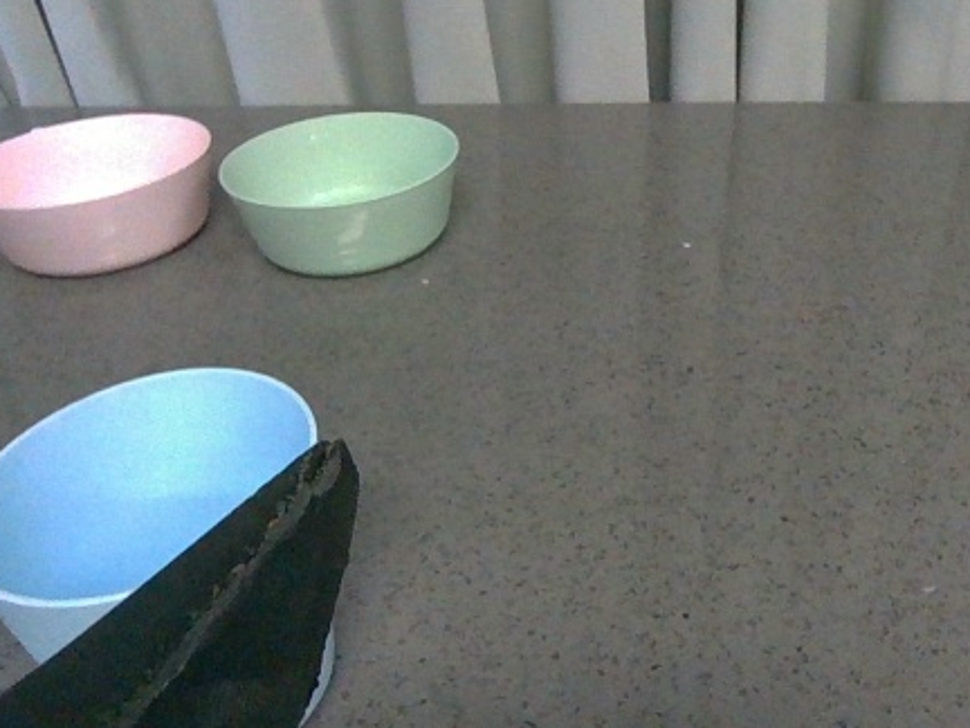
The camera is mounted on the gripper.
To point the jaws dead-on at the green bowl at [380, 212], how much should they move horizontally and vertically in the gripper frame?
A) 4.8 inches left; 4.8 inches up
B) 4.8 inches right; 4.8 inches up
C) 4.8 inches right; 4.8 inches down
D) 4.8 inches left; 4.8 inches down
D
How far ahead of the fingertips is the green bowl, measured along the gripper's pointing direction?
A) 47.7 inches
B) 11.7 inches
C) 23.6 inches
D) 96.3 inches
B
